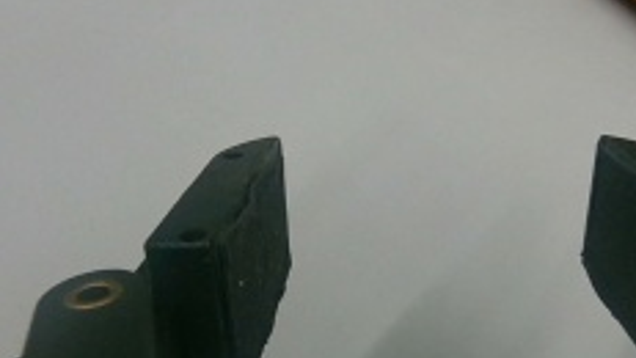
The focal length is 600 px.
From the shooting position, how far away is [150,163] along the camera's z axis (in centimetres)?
17.0

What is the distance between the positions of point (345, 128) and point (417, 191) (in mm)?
30

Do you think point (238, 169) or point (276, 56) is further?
point (276, 56)

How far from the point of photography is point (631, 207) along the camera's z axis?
0.279 ft

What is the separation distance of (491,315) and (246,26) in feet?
0.418

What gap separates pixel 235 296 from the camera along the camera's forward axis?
0.261ft

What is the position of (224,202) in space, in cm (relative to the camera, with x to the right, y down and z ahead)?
(-1.3, 0.3, 8.5)

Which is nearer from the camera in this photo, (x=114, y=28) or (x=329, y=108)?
(x=329, y=108)

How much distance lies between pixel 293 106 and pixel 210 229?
106 mm

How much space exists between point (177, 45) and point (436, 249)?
11.1cm

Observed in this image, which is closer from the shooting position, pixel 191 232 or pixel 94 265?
pixel 191 232

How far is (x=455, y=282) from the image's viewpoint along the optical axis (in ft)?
0.453

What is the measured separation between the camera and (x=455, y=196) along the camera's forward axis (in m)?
0.154

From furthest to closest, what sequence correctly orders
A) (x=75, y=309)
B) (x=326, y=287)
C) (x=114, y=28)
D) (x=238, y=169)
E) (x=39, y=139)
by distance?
(x=114, y=28) > (x=39, y=139) > (x=326, y=287) > (x=238, y=169) > (x=75, y=309)

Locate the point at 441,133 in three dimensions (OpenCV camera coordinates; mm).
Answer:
(36, -13, 170)

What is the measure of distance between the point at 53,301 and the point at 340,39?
0.471 ft

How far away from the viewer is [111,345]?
0.217 ft

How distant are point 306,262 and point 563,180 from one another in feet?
0.237

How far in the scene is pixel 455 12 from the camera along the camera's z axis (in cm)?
20.6

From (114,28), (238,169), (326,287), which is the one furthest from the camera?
(114,28)

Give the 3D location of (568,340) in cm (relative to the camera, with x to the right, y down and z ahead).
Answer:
(5.6, 3.6, 12.5)

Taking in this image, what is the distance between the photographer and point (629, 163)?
0.087 metres

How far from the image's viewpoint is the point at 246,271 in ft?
0.275
